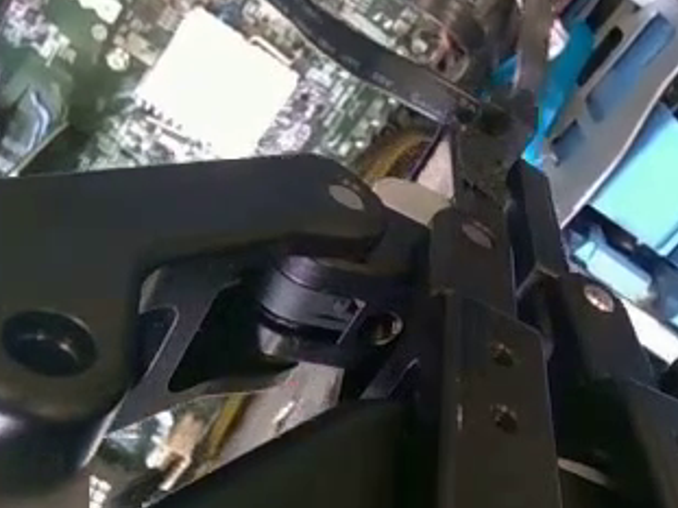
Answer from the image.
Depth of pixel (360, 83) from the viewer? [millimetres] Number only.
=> 319
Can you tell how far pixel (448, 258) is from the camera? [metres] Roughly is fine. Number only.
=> 0.11
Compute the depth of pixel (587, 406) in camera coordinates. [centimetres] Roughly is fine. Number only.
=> 10
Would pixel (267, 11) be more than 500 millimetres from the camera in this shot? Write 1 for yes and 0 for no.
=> 0
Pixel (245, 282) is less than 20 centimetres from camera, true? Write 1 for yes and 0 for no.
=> 1
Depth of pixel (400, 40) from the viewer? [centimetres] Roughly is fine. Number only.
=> 30
